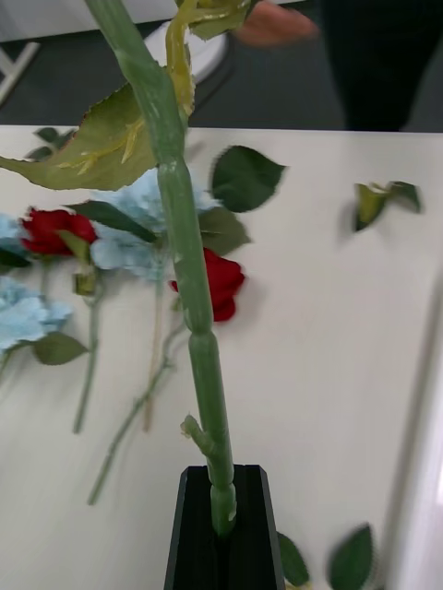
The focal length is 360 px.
Relative to the camera, the point at (x=317, y=531) sits at a depth of 32.2 cm.
The range from the camera to the point at (x=410, y=322) is 36.5 cm.
From the lens, the point at (x=132, y=512) is about 38.1 cm away.
In this image, the depth of the point at (x=149, y=398) is roughly 42.5 cm.
